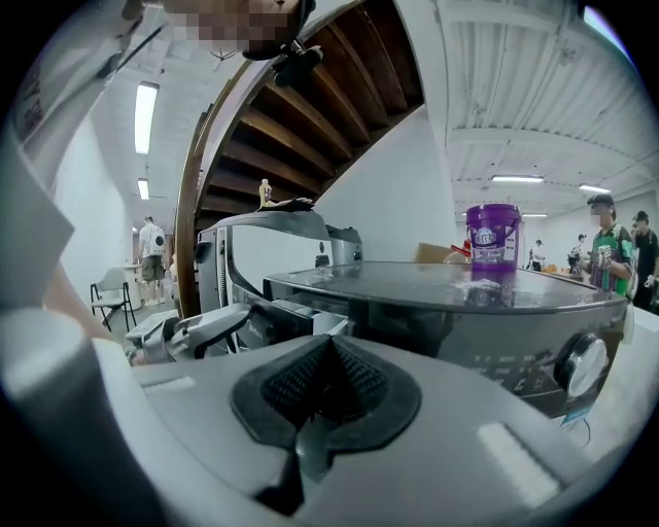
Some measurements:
<question>Depth estimate for the spot at column 356, row 199, please.</question>
<answer>5.4 feet.</answer>
<question>Report the depth value at the spot at column 279, row 163.</question>
<answer>4.2 feet.</answer>
<question>Figure out whether the spot at column 426, row 337 or the spot at column 348, row 207 is nearer the camera.</question>
<answer>The spot at column 426, row 337.</answer>
<question>Distance from camera to the spot at column 384, row 128 minus distance to the spot at column 244, row 267: what is it?</question>
<answer>2.7 feet.</answer>
<question>Can you tell how far the spot at column 381, row 178 is from the camera?</question>
<answer>4.9 feet.</answer>
<question>Work out how far the spot at column 384, row 128 is from the spot at column 381, row 178.</question>
<answer>2.0 feet.</answer>
